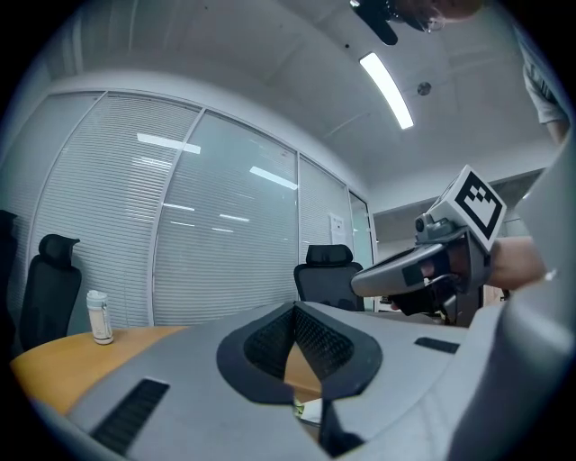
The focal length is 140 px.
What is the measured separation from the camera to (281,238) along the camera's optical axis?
44.79 inches

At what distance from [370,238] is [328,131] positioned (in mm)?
2205

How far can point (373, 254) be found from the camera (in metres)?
2.40

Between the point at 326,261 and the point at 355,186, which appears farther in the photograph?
the point at 355,186

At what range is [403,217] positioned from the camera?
11.832 feet

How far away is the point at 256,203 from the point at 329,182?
1.22 meters

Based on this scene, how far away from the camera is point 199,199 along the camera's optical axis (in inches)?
31.18

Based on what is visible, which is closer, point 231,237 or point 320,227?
point 231,237

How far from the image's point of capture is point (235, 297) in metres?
0.82

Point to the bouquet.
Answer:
(308,411)

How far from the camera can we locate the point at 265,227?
1.07 m

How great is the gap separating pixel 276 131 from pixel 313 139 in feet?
2.33

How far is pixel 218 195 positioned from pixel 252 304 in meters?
0.81

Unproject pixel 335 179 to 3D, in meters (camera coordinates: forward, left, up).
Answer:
(1.924, -0.685, 0.791)

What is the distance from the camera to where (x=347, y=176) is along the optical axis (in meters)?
2.22

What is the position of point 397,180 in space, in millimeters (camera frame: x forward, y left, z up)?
(2333, -2271, 1087)

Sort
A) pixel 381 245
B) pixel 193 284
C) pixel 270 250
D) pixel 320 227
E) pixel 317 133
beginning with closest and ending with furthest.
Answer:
1. pixel 193 284
2. pixel 270 250
3. pixel 320 227
4. pixel 317 133
5. pixel 381 245

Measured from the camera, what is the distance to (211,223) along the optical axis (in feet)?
2.69
